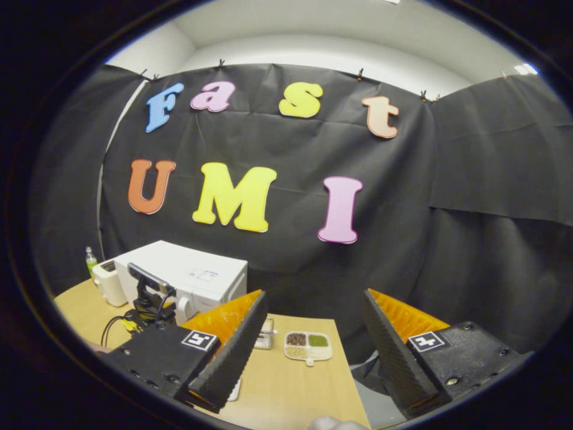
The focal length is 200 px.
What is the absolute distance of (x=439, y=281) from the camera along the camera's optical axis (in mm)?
598

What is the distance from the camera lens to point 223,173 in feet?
2.653

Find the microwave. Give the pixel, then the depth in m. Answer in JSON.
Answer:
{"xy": [188, 277], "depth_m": 0.477}

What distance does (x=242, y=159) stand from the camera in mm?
810

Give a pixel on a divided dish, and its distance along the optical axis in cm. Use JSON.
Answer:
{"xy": [308, 346], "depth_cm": 48.0}

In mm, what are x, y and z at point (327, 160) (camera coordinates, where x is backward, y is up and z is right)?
(-780, 266, 174)

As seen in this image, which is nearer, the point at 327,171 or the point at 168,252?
the point at 168,252

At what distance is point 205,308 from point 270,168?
0.658 meters

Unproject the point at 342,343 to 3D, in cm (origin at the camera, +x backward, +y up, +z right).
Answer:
(-82.3, -83.2, 29.5)

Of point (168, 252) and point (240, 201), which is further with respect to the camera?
point (240, 201)

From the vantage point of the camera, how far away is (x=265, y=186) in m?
0.815

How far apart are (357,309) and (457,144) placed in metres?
1.048

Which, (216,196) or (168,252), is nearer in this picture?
(168,252)

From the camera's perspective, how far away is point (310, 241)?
0.799 meters

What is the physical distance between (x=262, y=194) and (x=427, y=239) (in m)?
0.816

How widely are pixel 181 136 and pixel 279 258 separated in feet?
2.708

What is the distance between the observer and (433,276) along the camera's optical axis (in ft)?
2.113

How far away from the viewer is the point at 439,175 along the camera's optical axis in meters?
0.673

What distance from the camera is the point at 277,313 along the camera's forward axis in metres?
0.833
